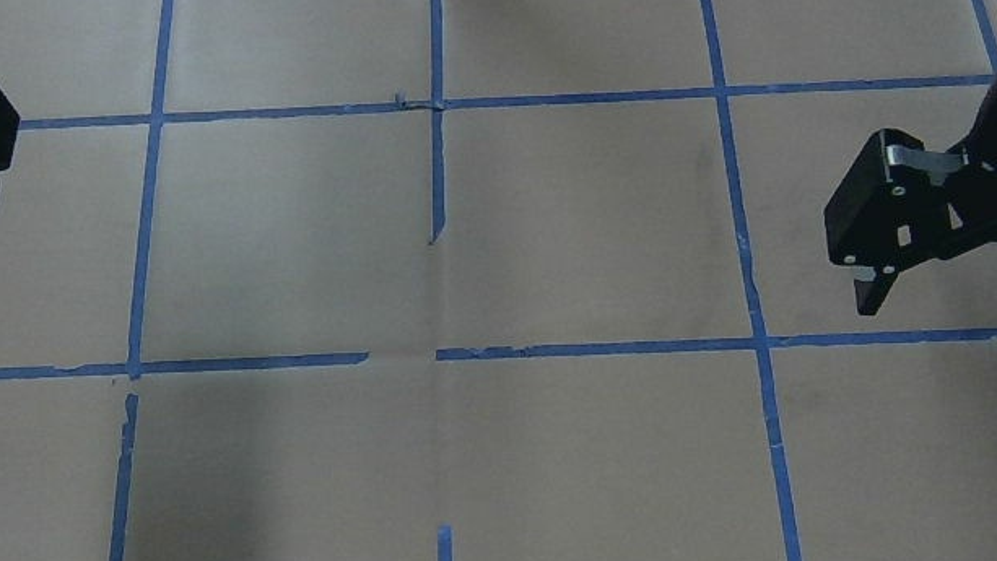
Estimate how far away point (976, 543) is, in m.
0.802
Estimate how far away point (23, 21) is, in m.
1.047
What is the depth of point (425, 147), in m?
0.963
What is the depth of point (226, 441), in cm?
86.6
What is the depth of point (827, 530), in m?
0.809
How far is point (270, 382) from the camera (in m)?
0.879
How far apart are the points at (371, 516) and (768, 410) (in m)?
0.307
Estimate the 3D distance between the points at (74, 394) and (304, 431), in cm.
18.7
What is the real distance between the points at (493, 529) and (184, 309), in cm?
30.4
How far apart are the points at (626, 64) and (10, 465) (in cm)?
61.1
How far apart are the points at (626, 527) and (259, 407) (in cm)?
29.1
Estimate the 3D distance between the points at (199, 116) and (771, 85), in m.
0.494
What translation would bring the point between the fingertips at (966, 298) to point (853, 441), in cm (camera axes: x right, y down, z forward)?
6.6, 8.5, 31.0
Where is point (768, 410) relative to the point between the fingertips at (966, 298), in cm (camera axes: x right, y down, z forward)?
0.8, 6.3, 32.4
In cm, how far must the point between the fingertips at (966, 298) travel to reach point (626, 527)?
34.6
